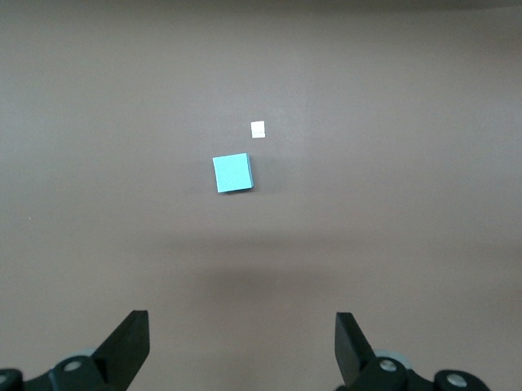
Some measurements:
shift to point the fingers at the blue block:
Left 43 mm, up 77 mm.
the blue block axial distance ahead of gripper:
390 mm.
